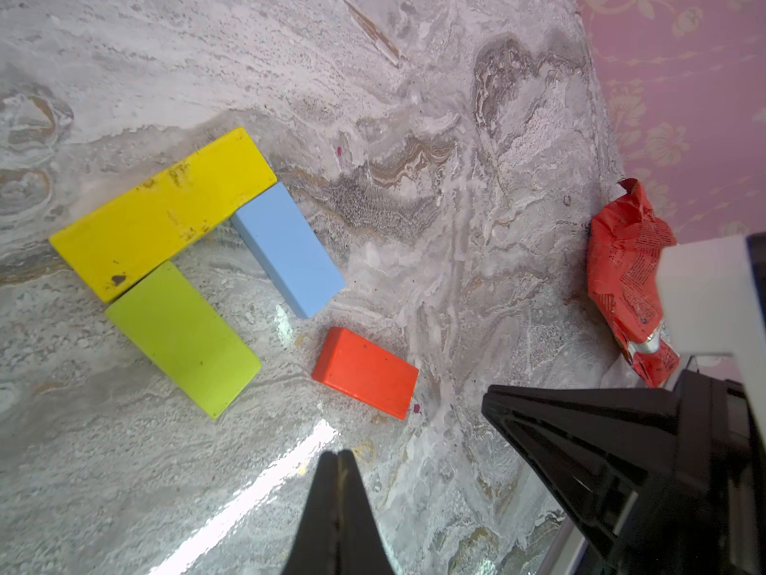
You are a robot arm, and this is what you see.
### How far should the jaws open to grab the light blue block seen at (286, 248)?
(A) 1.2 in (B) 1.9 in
(A)

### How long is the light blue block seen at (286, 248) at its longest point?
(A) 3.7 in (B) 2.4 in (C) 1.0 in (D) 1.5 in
(B)

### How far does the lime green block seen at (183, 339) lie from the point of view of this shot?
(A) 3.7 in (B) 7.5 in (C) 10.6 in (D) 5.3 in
(D)

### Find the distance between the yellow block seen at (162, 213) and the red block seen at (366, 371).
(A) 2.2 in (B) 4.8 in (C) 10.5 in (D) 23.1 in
(B)

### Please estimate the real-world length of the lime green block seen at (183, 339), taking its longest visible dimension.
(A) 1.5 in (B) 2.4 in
(B)

